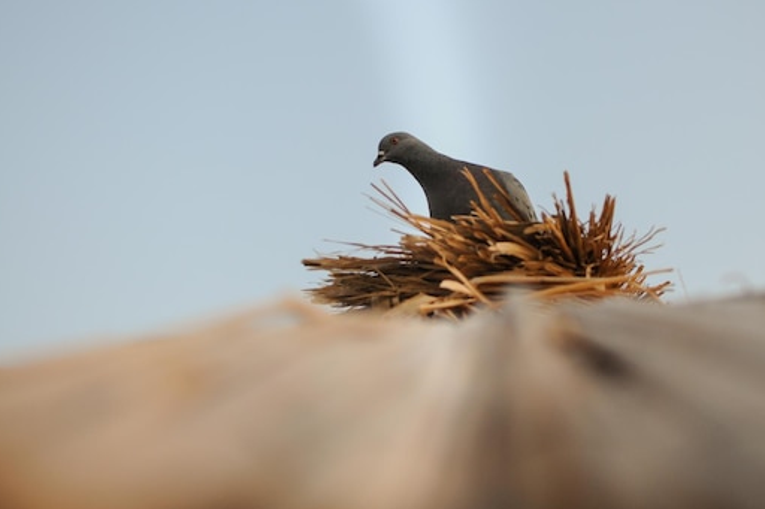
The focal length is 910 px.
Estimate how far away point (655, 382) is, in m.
0.479
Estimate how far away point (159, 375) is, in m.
0.480
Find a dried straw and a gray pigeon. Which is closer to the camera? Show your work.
Dried straw: pixel (490, 258), depth ≈ 96.5 cm
Gray pigeon: pixel (451, 179), depth ≈ 124.9 cm
Comparison: 96.5 < 124.9
Answer: dried straw
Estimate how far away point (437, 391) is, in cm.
48.0
